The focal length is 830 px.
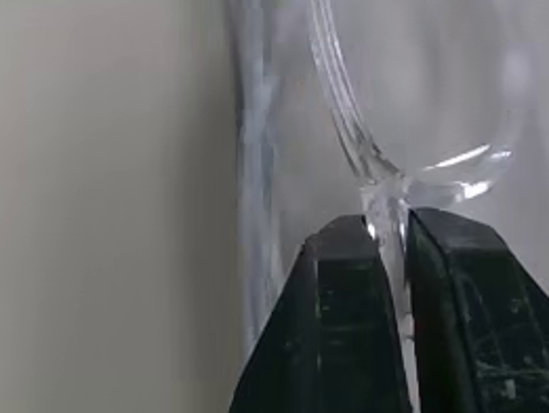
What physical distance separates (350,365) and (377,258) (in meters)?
0.017

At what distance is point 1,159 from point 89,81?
3.1cm

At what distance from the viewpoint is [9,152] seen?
207 mm

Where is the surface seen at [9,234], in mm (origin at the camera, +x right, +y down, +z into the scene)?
(-65, 7, 206)

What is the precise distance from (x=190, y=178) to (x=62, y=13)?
0.181 ft

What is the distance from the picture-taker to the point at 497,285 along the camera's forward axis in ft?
0.249

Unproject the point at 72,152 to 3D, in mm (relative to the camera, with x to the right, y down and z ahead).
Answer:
(-48, -13, 200)

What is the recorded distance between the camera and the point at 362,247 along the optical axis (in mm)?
86

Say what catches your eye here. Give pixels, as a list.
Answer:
- clear glasses [415, 70]

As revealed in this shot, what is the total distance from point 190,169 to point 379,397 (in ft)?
0.407

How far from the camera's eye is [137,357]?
191 mm

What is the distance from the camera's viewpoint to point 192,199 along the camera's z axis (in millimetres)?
186

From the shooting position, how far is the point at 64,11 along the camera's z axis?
20.2 cm

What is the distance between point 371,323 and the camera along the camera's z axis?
0.244 ft

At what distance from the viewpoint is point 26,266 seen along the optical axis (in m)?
0.204
